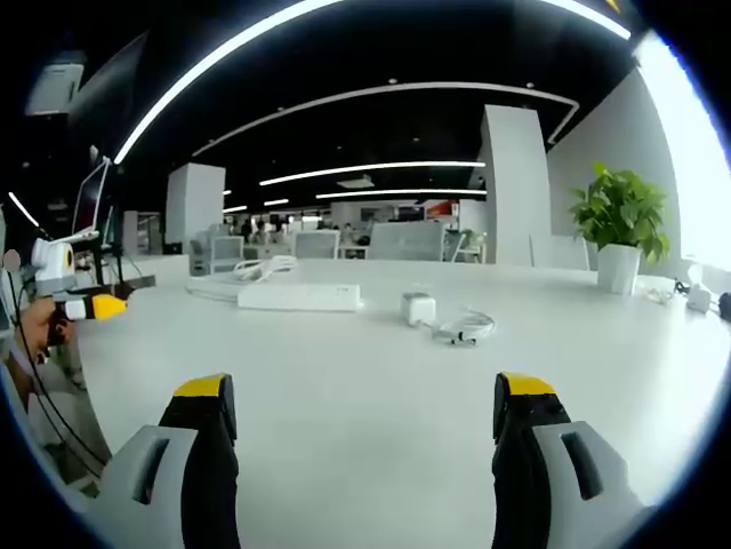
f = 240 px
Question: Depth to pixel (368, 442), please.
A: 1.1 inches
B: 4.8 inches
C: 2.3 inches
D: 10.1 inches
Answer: B: 4.8 inches

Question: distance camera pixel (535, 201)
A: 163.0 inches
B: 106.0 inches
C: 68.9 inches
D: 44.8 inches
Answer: B: 106.0 inches

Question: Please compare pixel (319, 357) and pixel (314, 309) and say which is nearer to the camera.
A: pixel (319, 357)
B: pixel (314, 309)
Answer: A: pixel (319, 357)

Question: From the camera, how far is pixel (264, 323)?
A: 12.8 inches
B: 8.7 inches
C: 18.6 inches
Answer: A: 12.8 inches

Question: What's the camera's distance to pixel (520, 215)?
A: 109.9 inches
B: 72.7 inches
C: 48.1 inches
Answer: A: 109.9 inches

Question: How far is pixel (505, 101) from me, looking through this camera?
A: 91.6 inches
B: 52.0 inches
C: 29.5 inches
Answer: A: 91.6 inches

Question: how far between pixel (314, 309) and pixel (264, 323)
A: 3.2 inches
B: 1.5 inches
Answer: A: 3.2 inches

